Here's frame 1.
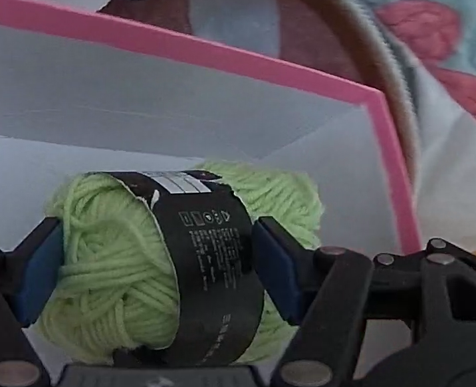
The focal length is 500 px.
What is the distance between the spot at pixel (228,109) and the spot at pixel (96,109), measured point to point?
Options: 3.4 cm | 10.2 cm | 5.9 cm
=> 5.9 cm
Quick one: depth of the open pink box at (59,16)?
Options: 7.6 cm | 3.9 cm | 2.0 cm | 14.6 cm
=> 14.6 cm
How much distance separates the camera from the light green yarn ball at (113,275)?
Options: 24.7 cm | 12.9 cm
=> 12.9 cm
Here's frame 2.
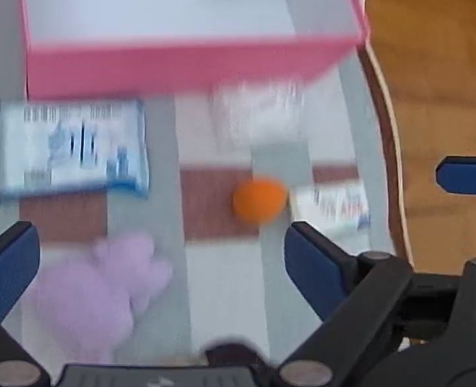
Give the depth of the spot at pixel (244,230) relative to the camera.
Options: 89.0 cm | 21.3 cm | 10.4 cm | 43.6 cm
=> 43.6 cm
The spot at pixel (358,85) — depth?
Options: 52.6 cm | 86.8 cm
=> 52.6 cm
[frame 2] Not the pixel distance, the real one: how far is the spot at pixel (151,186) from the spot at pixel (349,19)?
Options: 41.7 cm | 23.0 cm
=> 23.0 cm
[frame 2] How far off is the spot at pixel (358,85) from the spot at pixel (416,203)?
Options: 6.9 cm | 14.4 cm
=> 14.4 cm
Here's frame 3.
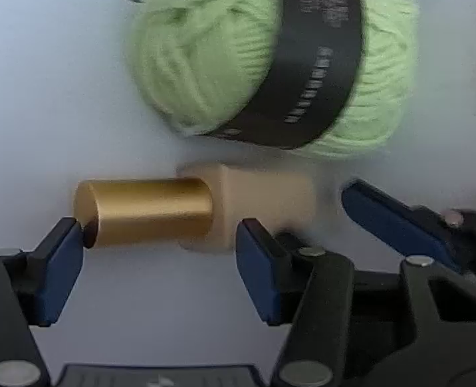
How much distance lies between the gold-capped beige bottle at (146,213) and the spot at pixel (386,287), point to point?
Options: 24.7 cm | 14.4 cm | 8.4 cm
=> 8.4 cm
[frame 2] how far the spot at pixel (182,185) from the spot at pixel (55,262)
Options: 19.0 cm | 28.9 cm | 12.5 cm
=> 12.5 cm
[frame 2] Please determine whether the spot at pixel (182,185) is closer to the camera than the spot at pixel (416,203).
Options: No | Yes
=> Yes
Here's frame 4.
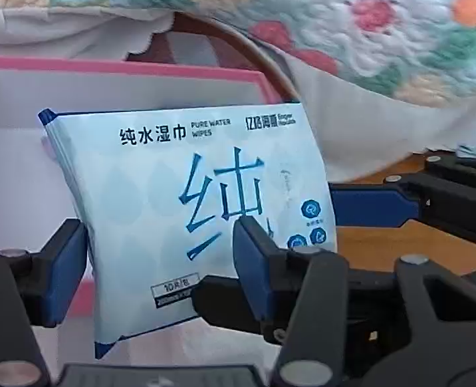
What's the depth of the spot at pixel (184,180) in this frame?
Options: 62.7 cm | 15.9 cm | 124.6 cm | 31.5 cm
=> 15.9 cm
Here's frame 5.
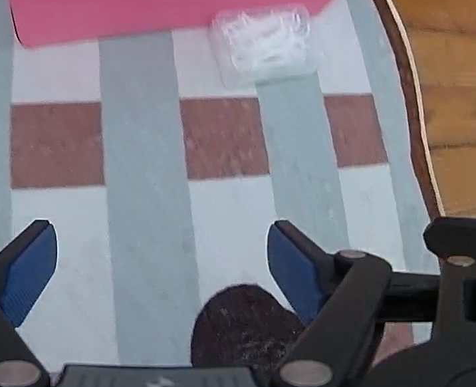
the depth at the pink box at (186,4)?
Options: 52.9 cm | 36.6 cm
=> 36.6 cm
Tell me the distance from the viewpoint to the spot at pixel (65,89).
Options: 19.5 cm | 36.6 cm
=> 36.6 cm
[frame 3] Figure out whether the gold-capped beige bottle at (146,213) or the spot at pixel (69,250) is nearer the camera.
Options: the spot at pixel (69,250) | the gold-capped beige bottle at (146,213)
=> the spot at pixel (69,250)
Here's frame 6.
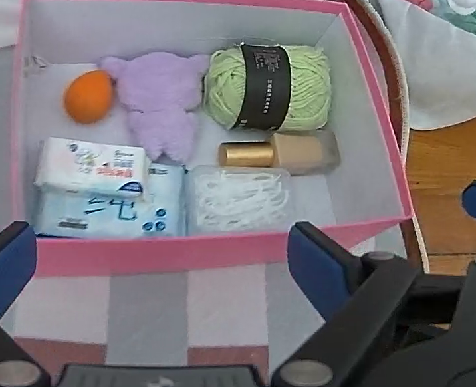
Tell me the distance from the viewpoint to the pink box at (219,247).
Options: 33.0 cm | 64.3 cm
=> 33.0 cm
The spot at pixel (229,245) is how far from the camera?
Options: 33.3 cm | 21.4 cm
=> 33.3 cm
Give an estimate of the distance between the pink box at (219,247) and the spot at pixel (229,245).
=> 0.7 cm.
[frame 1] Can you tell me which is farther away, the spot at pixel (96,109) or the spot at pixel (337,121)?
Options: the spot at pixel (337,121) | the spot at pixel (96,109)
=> the spot at pixel (337,121)
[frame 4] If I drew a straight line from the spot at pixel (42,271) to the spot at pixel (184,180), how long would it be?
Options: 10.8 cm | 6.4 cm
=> 6.4 cm
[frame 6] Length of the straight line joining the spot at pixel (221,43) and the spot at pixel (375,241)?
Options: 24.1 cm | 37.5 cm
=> 24.1 cm
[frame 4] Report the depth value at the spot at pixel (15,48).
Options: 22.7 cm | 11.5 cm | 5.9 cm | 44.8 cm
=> 44.8 cm
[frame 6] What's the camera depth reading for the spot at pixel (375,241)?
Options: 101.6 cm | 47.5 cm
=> 47.5 cm
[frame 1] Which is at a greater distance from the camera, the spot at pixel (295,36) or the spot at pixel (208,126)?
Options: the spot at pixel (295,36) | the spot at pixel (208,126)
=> the spot at pixel (295,36)
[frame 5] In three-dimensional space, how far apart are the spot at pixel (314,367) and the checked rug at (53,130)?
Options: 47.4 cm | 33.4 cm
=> 33.4 cm
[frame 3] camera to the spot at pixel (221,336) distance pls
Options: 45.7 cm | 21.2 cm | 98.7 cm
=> 21.2 cm
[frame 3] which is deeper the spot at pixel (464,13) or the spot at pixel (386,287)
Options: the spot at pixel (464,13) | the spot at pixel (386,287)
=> the spot at pixel (464,13)
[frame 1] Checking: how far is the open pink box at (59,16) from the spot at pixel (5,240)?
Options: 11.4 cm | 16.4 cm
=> 11.4 cm
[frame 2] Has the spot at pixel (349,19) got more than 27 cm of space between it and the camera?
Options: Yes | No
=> Yes
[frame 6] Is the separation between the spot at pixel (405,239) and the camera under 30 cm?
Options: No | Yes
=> No
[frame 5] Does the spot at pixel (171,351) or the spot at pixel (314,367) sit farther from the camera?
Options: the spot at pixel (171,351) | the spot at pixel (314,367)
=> the spot at pixel (171,351)
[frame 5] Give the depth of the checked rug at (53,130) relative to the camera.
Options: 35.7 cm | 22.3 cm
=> 35.7 cm
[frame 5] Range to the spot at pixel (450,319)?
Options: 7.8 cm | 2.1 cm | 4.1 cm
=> 7.8 cm
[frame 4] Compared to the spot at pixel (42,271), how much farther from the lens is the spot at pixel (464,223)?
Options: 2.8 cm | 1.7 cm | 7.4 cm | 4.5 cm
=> 7.4 cm
